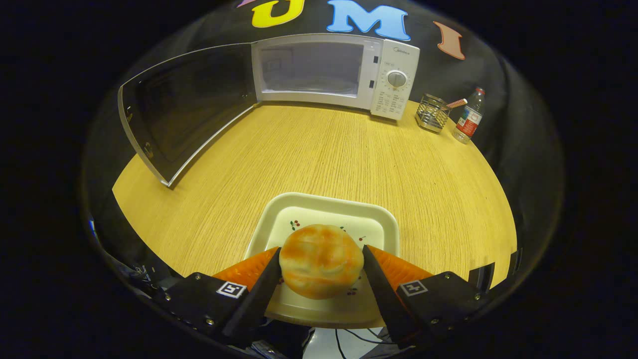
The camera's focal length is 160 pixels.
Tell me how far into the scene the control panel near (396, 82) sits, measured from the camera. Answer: 9.4 inches
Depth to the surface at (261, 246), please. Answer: 6.2 inches
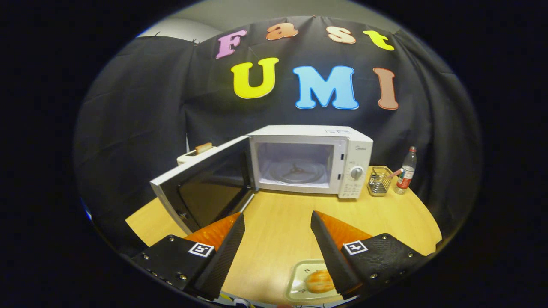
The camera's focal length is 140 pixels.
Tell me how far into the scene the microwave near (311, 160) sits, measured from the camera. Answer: 25.2 inches
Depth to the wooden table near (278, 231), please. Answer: 13.0 inches
